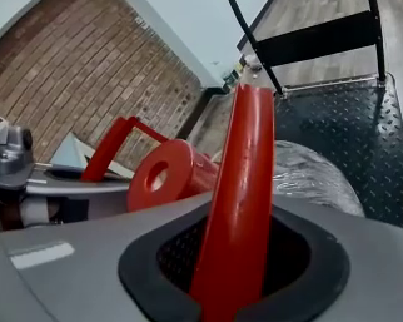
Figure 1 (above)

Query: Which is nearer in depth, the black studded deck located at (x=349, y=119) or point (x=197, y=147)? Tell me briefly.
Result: Pretty sure it's the black studded deck located at (x=349, y=119).
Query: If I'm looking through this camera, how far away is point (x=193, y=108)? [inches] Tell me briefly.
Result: About 60.9 in.
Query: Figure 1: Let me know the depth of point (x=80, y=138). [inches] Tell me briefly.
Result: 44.1 in or so.
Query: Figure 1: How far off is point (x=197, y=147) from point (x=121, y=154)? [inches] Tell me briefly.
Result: Straight line: 20.8 in.
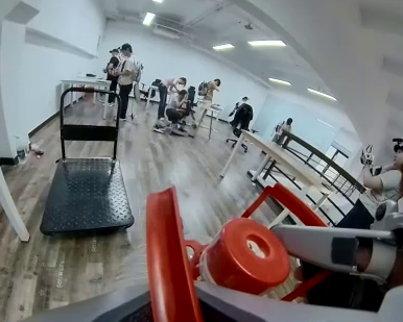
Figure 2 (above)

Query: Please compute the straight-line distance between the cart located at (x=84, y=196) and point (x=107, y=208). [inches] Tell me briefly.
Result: approx 8.1 in
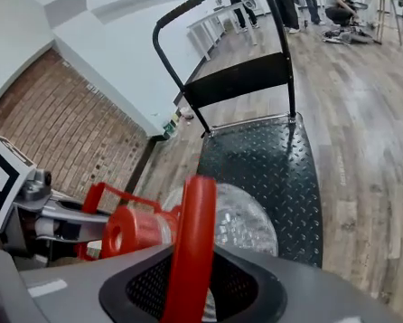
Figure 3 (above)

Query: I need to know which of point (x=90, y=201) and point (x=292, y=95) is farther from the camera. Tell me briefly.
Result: Point (x=292, y=95) is more distant.
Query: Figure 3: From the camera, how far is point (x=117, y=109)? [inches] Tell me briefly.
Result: Maybe 45.0 in.
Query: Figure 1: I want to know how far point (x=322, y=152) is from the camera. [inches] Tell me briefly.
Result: Somewhere near 25.0 in.
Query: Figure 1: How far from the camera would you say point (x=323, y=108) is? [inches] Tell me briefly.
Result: 27.0 in from the camera.
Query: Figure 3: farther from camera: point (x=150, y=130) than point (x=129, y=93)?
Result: yes
